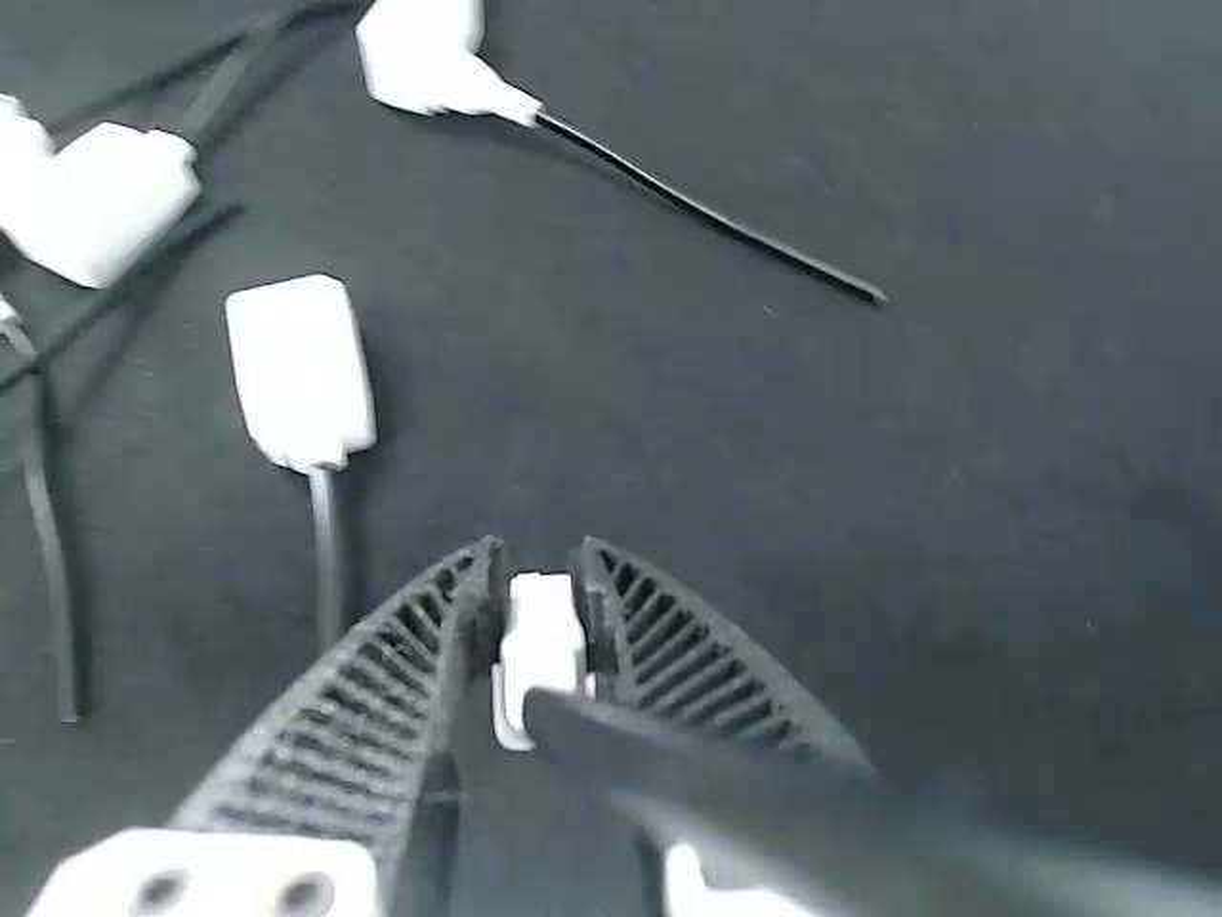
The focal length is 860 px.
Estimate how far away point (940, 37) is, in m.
0.312
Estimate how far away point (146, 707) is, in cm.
21.2
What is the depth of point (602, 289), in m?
0.265
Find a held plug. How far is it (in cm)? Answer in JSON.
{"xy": [539, 648], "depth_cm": 11.5}
